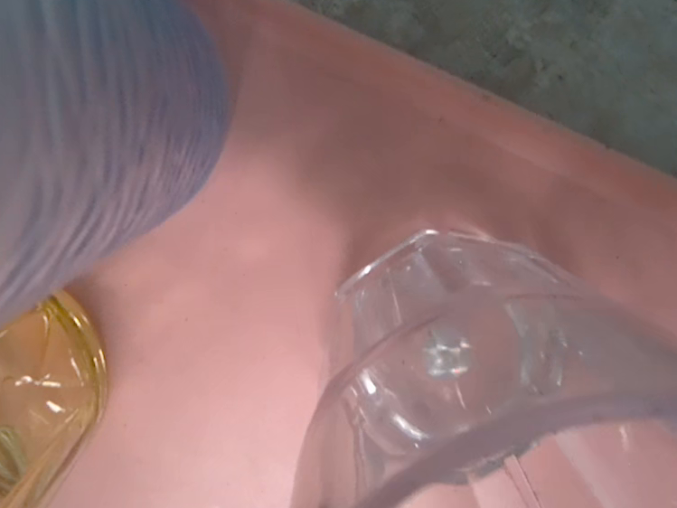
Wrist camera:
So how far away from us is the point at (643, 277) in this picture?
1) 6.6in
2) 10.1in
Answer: 1) 6.6in
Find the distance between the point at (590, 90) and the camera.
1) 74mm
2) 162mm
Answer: 2) 162mm
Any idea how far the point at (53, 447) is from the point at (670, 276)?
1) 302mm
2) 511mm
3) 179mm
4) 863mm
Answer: 3) 179mm
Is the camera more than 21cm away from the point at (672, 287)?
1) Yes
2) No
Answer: 2) No
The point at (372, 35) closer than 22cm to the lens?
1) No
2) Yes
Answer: 2) Yes
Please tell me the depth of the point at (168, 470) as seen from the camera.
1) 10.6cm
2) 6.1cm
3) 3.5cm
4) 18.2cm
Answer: 4) 18.2cm
